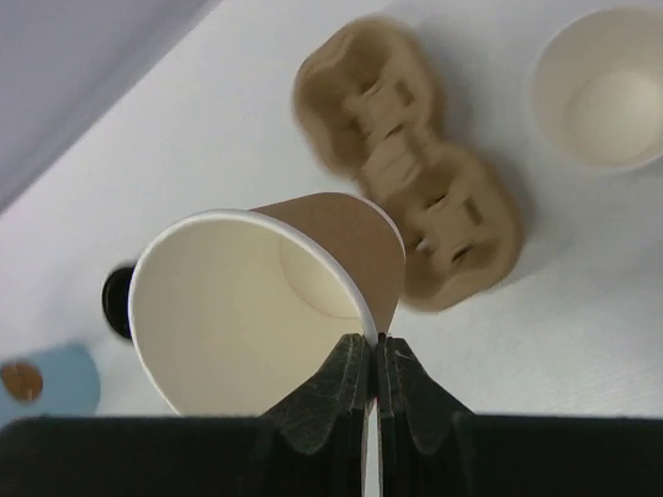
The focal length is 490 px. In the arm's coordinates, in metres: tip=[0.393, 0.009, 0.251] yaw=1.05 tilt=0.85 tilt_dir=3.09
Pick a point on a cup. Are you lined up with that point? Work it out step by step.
Cup: pixel (618, 88)
Going straight down, the gripper lands at: (385, 307)
Offset right in the picture ≈ 0.061 m
Offset up in the picture ≈ 0.109 m
Picture right, in the arm's axes = (cos(yaw), sin(yaw)) = (cos(1.05), sin(1.05)) = (0.498, 0.867)
Picture up, in the arm's axes = (-sin(yaw), cos(yaw)) = (-0.867, 0.498)
Move = offset right * picture right + offset up * picture up = 0.061 * (0.498, 0.867) + 0.109 * (-0.867, 0.498) = (-0.064, 0.107) m
Target = tip + move = (0.393, 0.009) + (-0.064, 0.107) = (0.329, 0.116) m
Length of the move = sqrt((-0.064)^2 + 0.107^2) = 0.125 m
Lined up (within 0.02 m)? 0.125 >= 0.02, so no
